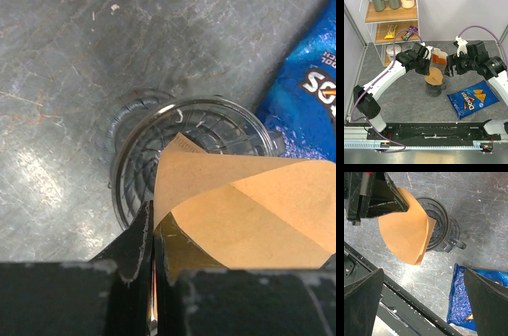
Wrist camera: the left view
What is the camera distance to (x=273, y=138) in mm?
341

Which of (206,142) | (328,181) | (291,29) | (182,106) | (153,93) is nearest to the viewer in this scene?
(328,181)

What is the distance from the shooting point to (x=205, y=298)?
0.101 ft

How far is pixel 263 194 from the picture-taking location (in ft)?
0.429

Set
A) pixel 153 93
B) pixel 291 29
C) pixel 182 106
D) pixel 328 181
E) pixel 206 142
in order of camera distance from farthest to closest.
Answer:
pixel 291 29 → pixel 153 93 → pixel 206 142 → pixel 182 106 → pixel 328 181

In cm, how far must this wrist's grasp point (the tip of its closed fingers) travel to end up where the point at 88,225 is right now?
22.2

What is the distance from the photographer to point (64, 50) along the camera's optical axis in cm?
29.7

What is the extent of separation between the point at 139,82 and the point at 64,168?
0.405ft

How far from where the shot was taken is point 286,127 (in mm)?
339

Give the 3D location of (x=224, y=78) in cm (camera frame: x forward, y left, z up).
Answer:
(35.2, -6.5, 10.3)

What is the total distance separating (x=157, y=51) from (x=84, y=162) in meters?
0.144

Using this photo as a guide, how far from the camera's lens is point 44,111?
1.001 feet

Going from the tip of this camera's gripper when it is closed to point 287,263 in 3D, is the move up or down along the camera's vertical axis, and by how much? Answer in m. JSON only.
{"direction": "down", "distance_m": 0.029}

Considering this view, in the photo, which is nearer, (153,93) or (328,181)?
(328,181)

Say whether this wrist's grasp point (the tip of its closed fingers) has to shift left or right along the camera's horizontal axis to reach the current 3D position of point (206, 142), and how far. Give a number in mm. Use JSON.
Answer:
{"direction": "right", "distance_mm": 31}

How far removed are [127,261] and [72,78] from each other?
0.270 m

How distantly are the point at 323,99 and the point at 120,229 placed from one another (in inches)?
10.95

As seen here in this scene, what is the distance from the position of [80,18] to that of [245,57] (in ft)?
0.610

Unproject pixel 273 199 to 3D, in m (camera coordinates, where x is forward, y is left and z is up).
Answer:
(0.133, -0.046, -0.014)

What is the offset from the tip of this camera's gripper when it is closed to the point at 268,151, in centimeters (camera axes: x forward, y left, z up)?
(4.4, -7.0, 2.9)

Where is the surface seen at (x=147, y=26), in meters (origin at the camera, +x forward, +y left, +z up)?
(0.314, 0.021, 0.148)

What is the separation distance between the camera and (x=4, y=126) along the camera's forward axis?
0.976 feet

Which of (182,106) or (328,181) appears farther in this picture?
(182,106)

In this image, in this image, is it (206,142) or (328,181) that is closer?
(328,181)

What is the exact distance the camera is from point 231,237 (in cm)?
14.0

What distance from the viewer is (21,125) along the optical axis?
11.88 inches

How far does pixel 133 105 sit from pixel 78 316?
313 mm
